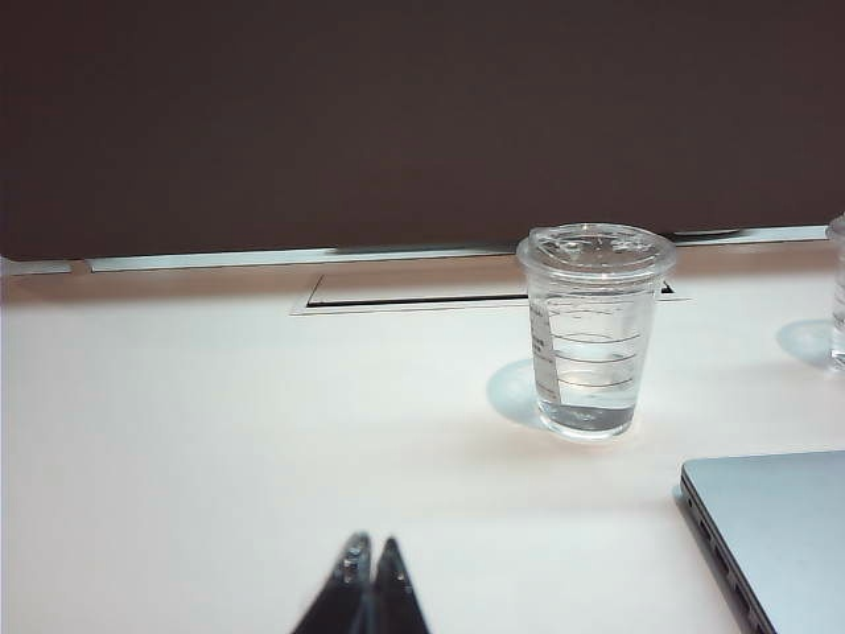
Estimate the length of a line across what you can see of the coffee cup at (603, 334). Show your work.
Real span ≈ 14.2 cm
Edge pixels: (593, 223), (613, 435)
Span in the image = √((613 - 593)² + (435 - 223)²) = 213 px
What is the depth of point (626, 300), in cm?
34.8
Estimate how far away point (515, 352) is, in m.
0.52
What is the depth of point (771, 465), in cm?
33.4
